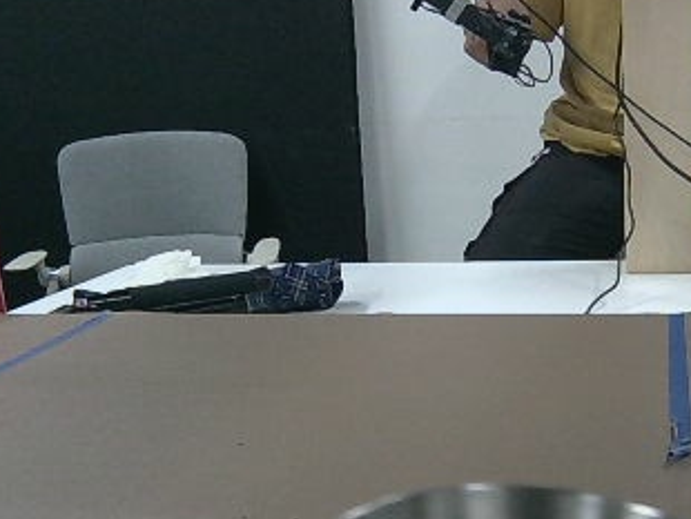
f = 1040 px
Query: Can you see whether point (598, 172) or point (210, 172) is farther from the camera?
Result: Point (210, 172).
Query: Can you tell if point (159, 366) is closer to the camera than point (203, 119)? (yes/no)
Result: Yes.
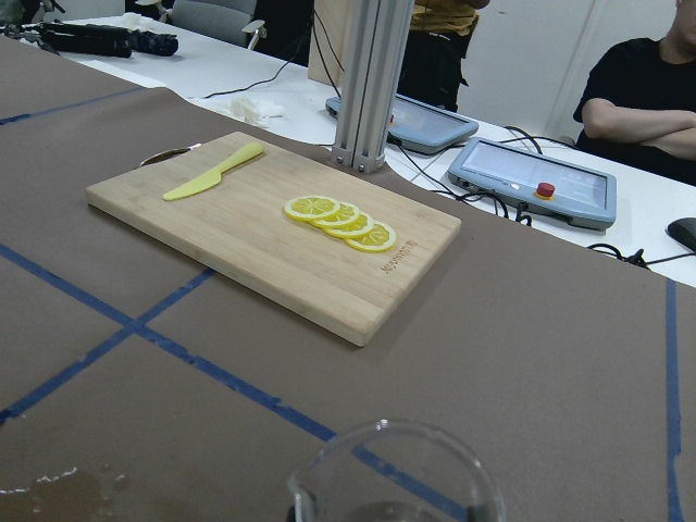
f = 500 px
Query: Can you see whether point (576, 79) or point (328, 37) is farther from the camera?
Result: Point (576, 79).
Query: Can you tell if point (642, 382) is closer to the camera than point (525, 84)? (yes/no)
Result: Yes.
